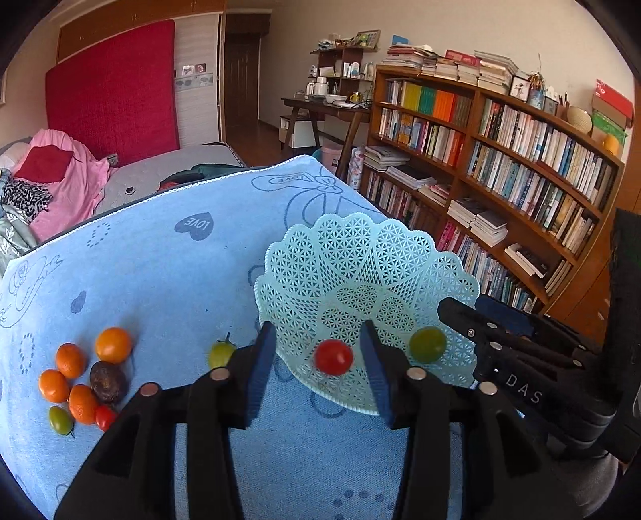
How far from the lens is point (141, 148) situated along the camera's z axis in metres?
2.043

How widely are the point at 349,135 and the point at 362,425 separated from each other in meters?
1.788

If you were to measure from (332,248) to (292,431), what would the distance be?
7.54 inches

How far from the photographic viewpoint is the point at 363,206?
40.8cm

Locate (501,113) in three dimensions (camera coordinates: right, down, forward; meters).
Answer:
(0.914, -0.751, 0.796)

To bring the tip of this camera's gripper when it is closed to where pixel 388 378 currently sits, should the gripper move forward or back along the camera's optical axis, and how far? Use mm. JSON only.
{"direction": "back", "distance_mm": 56}

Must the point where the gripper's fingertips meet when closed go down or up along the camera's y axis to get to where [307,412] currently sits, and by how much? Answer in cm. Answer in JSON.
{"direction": "down", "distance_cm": 8.6}

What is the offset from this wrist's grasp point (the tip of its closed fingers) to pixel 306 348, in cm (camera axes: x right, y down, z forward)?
(-0.9, 3.3, 6.1)

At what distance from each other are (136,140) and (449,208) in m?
3.076

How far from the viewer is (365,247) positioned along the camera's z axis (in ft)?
0.930

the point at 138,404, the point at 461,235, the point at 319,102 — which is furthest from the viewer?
the point at 319,102

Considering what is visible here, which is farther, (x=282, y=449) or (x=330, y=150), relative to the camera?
(x=330, y=150)

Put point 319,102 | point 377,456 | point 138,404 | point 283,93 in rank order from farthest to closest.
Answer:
point 283,93 → point 319,102 → point 377,456 → point 138,404

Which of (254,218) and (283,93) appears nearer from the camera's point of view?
(254,218)

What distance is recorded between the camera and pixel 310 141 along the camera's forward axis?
2.658 metres

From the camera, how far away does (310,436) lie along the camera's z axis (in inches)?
6.31

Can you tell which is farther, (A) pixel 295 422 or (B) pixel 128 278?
(B) pixel 128 278

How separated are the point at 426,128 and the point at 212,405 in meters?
1.653

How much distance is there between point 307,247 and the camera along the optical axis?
26.1 cm

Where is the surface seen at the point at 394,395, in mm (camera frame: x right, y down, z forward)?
(24, 42, 68)

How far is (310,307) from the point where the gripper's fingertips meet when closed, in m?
0.110

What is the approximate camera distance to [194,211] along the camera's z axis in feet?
1.205

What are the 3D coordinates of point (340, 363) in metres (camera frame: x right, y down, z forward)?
(0.016, 0.069, 0.160)

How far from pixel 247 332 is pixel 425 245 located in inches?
8.40

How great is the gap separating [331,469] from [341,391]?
7.7 cm

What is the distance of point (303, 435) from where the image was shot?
0.528ft

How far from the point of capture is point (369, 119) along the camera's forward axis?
5.189ft
